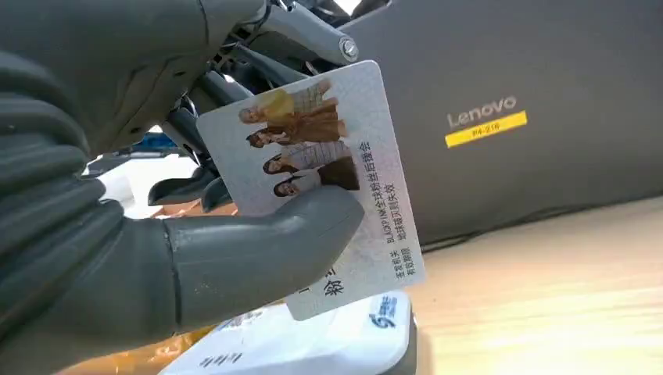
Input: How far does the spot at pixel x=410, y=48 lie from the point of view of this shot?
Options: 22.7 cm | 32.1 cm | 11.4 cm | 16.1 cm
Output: 32.1 cm
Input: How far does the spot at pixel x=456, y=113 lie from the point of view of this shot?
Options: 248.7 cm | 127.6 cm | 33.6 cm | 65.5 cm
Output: 33.6 cm
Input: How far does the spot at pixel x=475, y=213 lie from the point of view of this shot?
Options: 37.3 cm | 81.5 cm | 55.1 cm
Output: 37.3 cm
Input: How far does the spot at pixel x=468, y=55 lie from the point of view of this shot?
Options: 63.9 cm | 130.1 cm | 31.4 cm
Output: 31.4 cm
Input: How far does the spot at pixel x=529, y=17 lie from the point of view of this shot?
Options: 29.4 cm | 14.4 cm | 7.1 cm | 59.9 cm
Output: 29.4 cm
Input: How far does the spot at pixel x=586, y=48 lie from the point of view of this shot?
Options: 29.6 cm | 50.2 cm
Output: 29.6 cm
